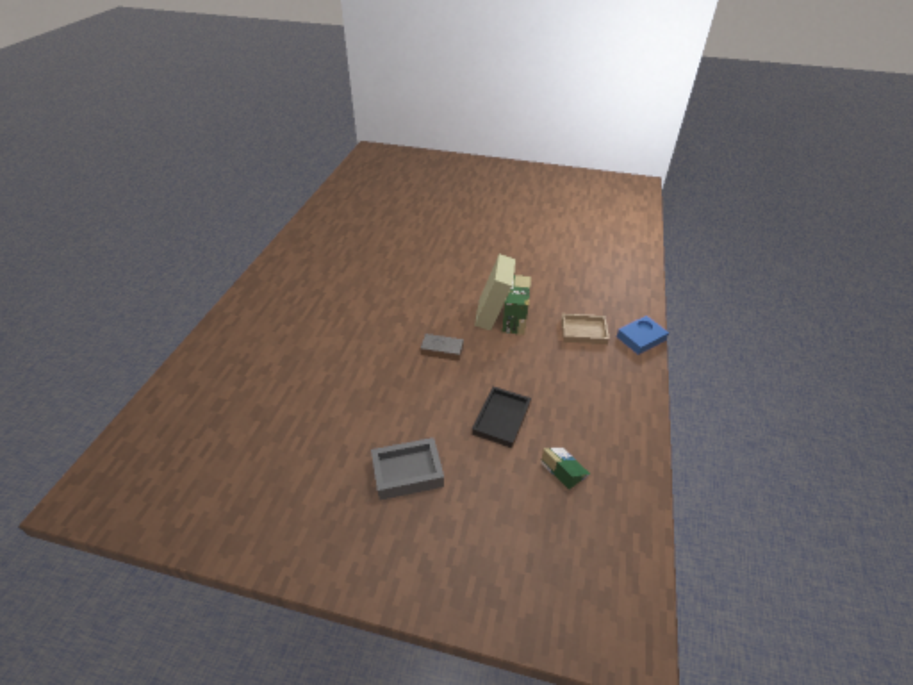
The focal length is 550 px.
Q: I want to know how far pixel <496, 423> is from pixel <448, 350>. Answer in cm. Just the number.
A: 16.7
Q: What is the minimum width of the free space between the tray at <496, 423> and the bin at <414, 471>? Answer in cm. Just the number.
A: 6.2
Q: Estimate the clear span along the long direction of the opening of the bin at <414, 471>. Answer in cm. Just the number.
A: 7.5
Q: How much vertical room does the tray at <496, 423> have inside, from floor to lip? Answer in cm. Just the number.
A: 1.0
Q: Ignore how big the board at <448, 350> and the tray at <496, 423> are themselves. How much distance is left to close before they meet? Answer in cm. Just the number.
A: 8.8
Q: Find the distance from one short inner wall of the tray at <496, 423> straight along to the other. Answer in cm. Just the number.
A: 8.4
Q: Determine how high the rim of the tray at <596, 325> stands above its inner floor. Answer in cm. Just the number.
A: 1.1
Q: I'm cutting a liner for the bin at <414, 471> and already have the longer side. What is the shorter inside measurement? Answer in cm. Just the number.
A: 5.1
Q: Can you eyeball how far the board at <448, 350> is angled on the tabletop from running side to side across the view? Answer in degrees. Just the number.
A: 12
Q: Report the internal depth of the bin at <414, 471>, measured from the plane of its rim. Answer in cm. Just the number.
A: 1.7
